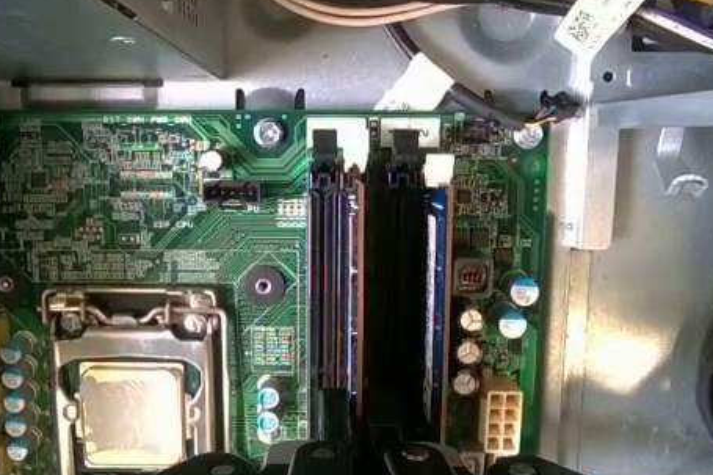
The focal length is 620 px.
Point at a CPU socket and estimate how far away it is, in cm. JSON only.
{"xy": [138, 351], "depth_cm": 17.6}
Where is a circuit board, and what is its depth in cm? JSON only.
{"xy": [36, 284], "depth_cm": 17.8}
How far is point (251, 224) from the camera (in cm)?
17.6
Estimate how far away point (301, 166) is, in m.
0.173
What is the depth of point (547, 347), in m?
0.192
